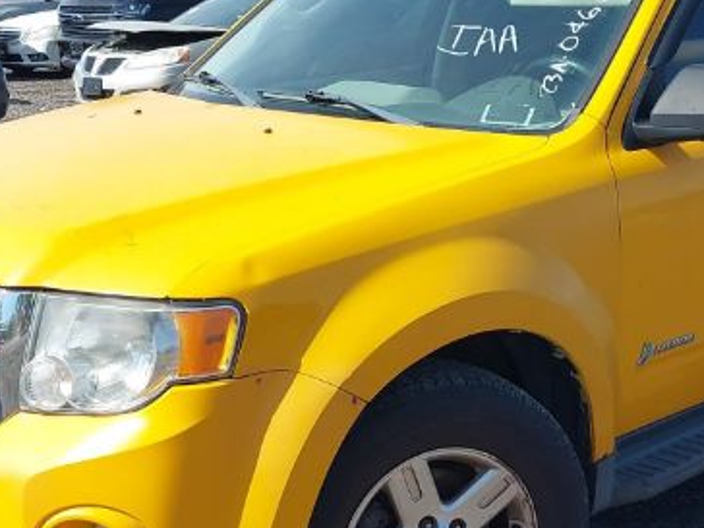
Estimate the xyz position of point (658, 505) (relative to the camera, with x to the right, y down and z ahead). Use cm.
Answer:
(102, 80, 437)

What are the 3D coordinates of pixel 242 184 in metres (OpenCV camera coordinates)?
(-0.25, -0.18, 3.05)

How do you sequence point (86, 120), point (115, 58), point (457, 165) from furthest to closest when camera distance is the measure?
point (115, 58) > point (86, 120) > point (457, 165)

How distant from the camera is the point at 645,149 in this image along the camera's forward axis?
346cm

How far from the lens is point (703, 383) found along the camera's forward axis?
3.75 meters

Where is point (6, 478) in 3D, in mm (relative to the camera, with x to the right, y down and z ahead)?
(-686, 428, 2680)

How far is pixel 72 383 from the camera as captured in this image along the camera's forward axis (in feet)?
8.94

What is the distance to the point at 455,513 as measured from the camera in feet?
9.98

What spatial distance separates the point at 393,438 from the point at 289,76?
152 centimetres

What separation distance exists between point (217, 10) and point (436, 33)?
9.79 metres

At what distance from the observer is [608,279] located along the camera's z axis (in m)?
3.35

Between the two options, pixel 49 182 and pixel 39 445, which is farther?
pixel 49 182

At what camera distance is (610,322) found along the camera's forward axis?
336 centimetres

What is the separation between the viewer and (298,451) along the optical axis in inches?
106

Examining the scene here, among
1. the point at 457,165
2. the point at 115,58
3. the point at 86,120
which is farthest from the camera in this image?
the point at 115,58

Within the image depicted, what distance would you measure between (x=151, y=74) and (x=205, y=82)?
675 cm

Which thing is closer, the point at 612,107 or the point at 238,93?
the point at 612,107

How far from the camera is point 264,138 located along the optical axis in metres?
3.47

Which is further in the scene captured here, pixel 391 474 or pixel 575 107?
pixel 575 107

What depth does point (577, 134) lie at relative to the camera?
3.35 m

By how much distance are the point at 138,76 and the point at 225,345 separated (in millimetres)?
8448

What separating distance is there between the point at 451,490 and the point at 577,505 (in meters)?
0.34

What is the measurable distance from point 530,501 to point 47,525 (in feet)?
3.76
